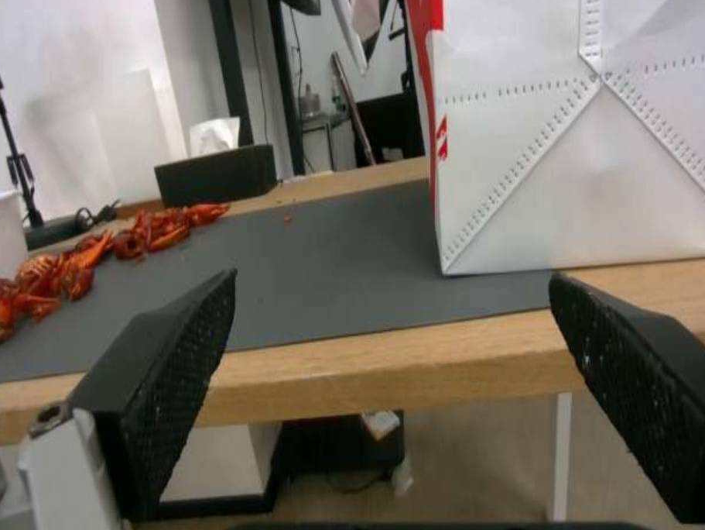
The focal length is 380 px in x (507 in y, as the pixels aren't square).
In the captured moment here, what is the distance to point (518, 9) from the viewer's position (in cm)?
22.4

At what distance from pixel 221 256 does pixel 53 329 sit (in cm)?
16.4

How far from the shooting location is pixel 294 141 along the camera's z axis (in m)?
1.525

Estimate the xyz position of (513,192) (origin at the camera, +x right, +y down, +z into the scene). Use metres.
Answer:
(0.111, -0.037, 0.254)

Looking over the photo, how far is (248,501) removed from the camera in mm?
1162

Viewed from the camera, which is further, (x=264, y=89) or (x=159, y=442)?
(x=264, y=89)

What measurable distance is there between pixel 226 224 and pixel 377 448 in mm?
807

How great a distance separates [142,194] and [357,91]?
211.1 cm

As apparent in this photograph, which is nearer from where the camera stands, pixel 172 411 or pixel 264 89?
pixel 172 411

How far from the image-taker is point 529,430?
1.226 m

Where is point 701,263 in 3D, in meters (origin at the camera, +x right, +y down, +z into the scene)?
(0.228, -0.001, 0.238)

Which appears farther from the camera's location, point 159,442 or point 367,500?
point 367,500

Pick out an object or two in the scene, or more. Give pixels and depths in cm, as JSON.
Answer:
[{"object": "takeout bag", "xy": [576, 140], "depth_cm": 23.5}]

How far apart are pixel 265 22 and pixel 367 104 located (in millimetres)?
1348

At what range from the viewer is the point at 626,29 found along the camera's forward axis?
8.33 inches

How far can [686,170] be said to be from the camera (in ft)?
0.736

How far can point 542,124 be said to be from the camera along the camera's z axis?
9.34 inches

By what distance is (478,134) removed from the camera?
24.9 centimetres
